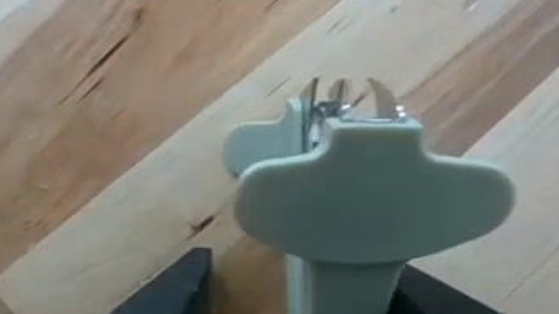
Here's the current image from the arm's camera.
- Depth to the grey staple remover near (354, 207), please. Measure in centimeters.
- It's 7.2 centimeters away.
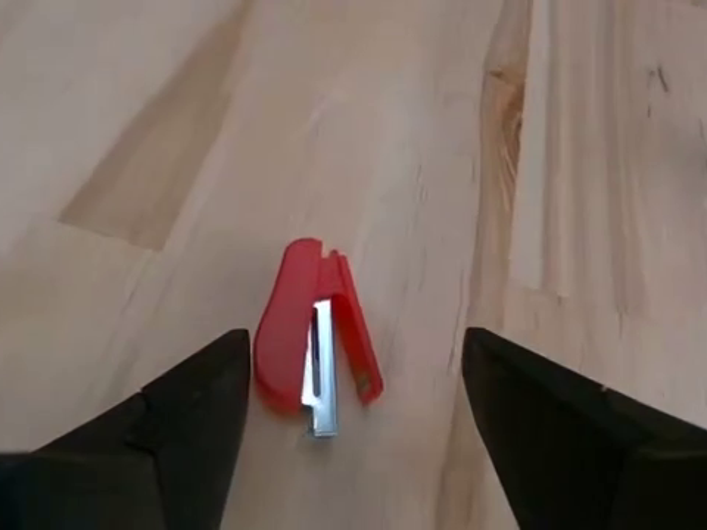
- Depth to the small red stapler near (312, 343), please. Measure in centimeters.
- It's 10.7 centimeters away.
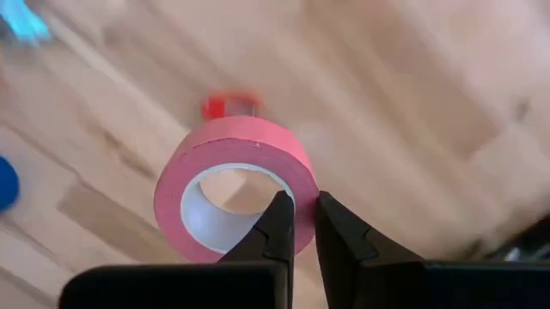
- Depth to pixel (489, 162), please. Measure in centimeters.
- It's 21.7 centimeters away.
